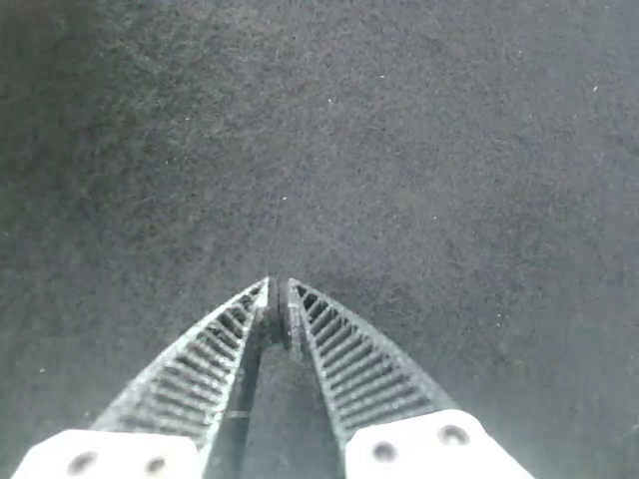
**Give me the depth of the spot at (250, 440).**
Around 14.3 cm

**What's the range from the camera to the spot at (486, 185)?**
Around 17.5 cm

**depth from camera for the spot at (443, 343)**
Around 16.1 cm

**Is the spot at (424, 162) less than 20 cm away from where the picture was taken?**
Yes

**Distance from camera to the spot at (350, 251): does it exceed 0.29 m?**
No

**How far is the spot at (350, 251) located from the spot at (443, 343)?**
Around 4.6 cm

